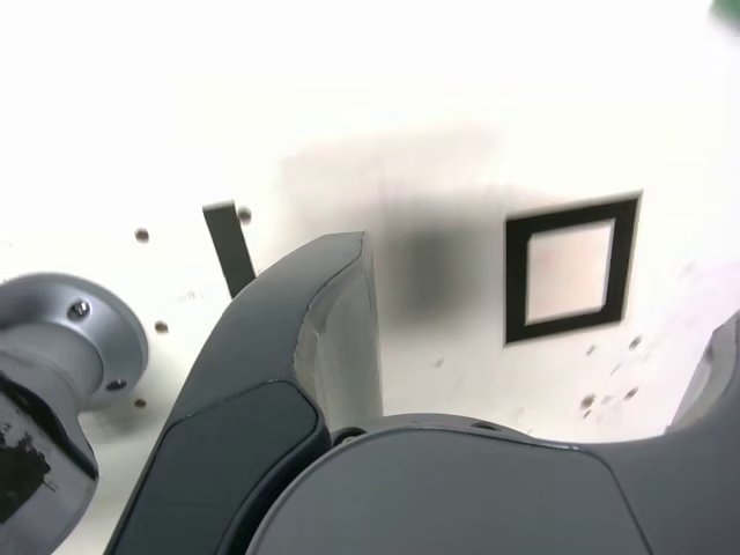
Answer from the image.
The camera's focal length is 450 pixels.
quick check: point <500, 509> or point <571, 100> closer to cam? point <500, 509>
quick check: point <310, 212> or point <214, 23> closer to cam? point <214, 23>
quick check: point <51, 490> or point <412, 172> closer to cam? point <51, 490>
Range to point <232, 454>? 6 cm
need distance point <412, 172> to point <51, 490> 26 cm
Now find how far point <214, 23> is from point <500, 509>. 26 cm
